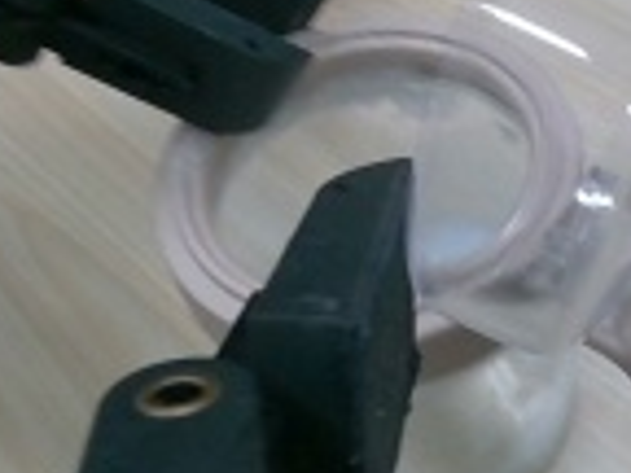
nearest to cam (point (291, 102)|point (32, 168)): Point (291, 102)
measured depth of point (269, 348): 7.3 cm
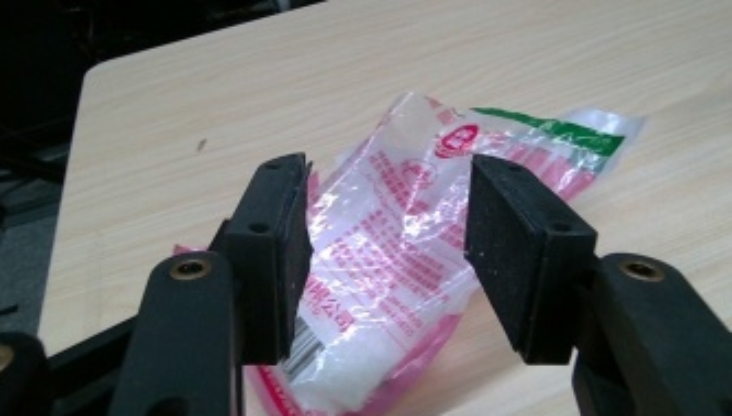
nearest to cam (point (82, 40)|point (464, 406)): Point (464, 406)
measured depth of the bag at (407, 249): 22.6 cm
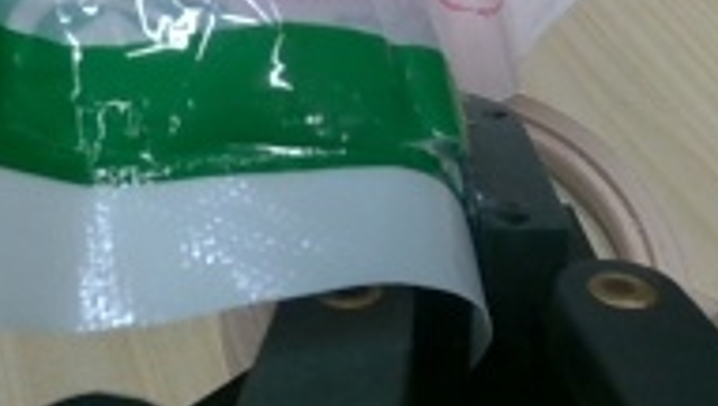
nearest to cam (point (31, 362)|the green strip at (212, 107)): The green strip at (212, 107)
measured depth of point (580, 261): 8.4 cm
